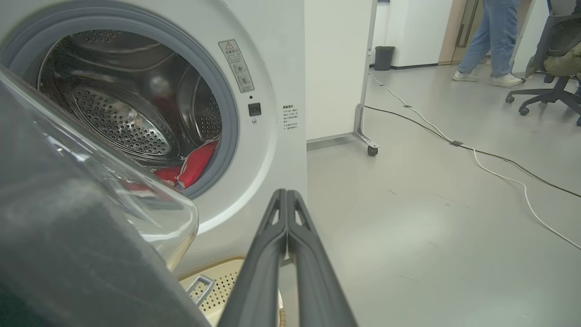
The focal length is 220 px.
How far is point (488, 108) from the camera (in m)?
1.68
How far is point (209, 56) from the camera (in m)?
0.32
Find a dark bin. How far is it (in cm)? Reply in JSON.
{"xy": [385, 56], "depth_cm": 283.3}
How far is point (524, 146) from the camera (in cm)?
116.6
